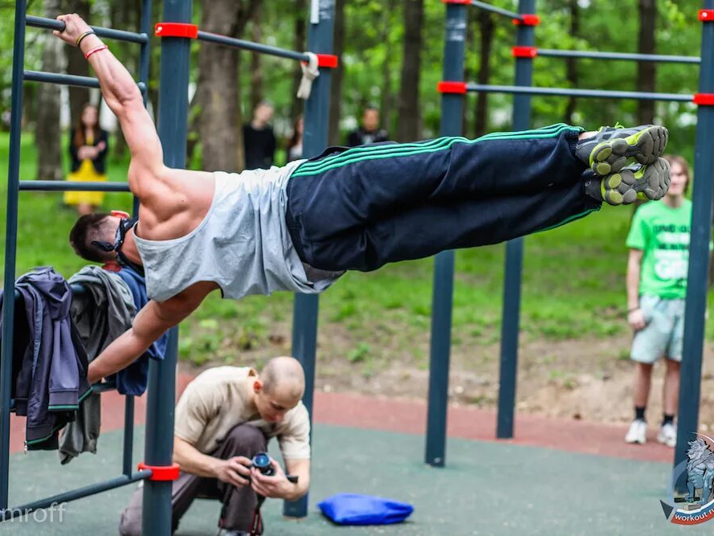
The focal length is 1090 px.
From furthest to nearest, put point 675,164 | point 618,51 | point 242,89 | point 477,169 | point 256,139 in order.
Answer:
point 242,89 > point 618,51 > point 256,139 > point 675,164 > point 477,169

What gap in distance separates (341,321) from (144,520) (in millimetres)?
5650

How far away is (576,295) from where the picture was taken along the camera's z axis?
441 inches

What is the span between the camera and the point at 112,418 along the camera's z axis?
273 inches

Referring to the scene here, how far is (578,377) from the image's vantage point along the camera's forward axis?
829cm

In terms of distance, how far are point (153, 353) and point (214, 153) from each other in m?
8.93

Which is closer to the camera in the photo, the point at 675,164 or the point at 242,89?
the point at 675,164

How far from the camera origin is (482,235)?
352cm

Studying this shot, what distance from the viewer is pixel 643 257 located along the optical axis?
685cm

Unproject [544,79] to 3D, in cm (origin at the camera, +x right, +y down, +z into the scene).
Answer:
(322, -323, 1867)

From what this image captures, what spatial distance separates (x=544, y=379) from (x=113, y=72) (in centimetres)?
558

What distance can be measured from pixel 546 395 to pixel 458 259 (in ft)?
17.9

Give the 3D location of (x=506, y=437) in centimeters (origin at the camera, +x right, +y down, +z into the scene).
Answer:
(94, 106, 684)

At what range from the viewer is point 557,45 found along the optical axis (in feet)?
61.7

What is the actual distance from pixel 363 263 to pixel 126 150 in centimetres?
2468

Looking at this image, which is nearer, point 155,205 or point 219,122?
point 155,205

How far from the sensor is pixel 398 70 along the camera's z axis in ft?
95.4

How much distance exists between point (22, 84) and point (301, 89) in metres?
1.59

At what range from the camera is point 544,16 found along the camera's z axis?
66.7 feet

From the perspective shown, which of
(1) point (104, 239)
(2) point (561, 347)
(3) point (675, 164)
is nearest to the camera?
(1) point (104, 239)

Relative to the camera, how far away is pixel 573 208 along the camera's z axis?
3.46m

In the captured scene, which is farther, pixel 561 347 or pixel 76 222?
pixel 561 347

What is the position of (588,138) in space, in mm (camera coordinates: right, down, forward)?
(711, -397, 3347)
